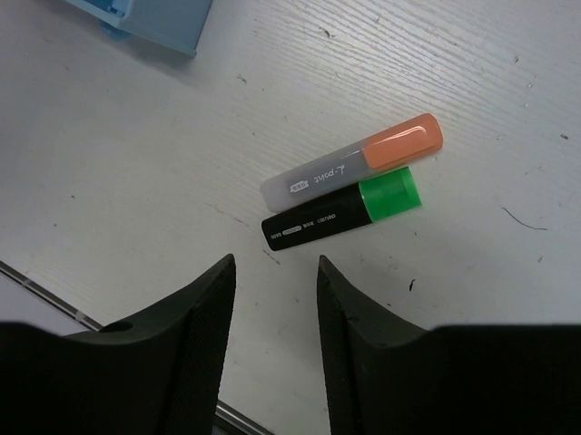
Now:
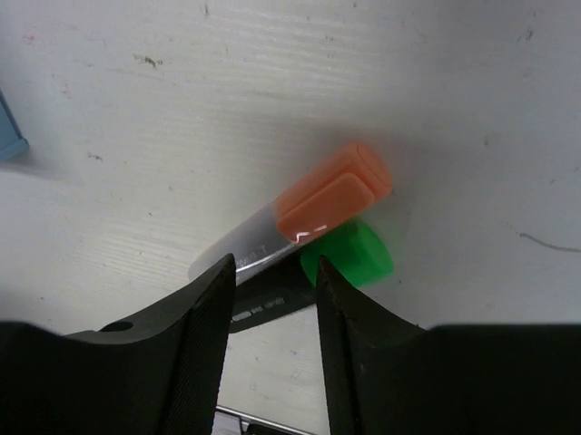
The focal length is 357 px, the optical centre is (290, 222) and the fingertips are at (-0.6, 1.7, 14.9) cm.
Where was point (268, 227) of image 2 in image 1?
[353, 153]
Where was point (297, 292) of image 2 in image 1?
[351, 206]
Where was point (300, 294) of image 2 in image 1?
[352, 211]
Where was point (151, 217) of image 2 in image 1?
[253, 135]
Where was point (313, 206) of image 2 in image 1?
[391, 142]
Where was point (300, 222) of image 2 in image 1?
[378, 152]
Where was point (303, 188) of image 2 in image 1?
[388, 132]
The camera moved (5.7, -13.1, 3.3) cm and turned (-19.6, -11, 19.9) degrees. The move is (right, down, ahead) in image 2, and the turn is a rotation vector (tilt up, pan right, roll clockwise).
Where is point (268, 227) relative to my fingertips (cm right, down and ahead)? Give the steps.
In image 1: (353, 153)
Lens distortion: small
Without the rotation = (353, 153) rotated by (19.6, 11, -19.9) degrees = (384, -30)
Shift in y = -30 − 227 = -257 px
Pixels from centre = -30 − 222 = -252 px
Depth = (focal length × move down − pixels from centre × move ahead) ÷ shift = (357 × (-13.1) − (-252) × 3.3) ÷ (-257) = (-4676.7 − (-831.6)) ÷ (-257) = -3845.1 ÷ (-257) = 15.0 cm
Right of the camera = (x − centre x) × depth ÷ focal length = (268 − 290) × 15.0 ÷ 357 = -0.9 cm
Down from the camera = (y − centre y) × depth ÷ focal length = (227 − 222) × 15.0 ÷ 357 = 0.2 cm
Offset = (right, down, depth) − fingertips = (-0.9, 0.2, 15.0) − (-0.6, 1.7, 14.9) = (-0.3, -1.5, 0.1) cm
Between the fingers? maybe
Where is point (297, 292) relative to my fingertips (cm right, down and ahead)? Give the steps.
In image 1: (351, 206)
Lens distortion: small
Without the rotation = (351, 206) rotated by (19.6, 11, -19.9) degrees = (399, 37)
Shift in y = 37 − 292 = -255 px
Pixels from centre = 37 − 222 = -185 px
Depth = (focal length × move down − pixels from centre × move ahead) ÷ shift = (357 × (-13.1) − (-185) × 3.3) ÷ (-255) = (-4676.7 − (-610.5)) ÷ (-255) = -4066.2 ÷ (-255) = 15.9 cm
Right of the camera = (x − centre x) × depth ÷ focal length = (297 − 290) × 15.9 ÷ 357 = 0.3 cm
Down from the camera = (y − centre y) × depth ÷ focal length = (292 − 222) × 15.9 ÷ 357 = 3.1 cm
Offset = (right, down, depth) − fingertips = (0.3, 3.1, 15.9) − (-0.6, 1.7, 14.9) = (0.9, 1.4, 1.0) cm
Between the fingers? maybe
